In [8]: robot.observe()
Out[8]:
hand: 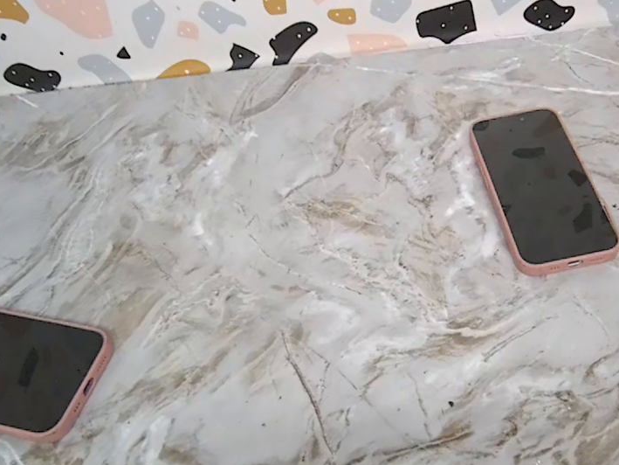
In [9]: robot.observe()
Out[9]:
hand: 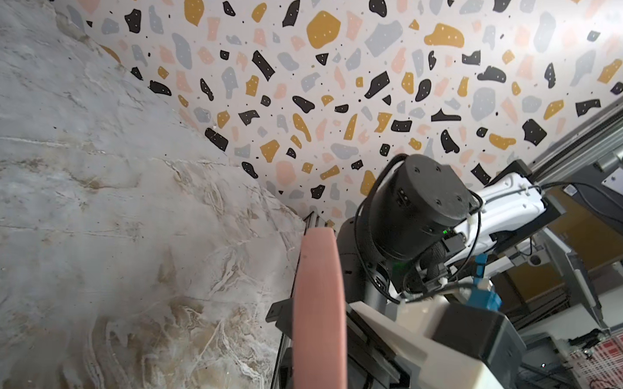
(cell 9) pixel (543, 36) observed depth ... 58.0 cm.
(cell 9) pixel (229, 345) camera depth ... 37.3 cm.
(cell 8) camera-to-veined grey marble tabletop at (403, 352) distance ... 36.2 cm.
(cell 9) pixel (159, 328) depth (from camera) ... 32.9 cm.
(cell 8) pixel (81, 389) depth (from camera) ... 38.2 cm.
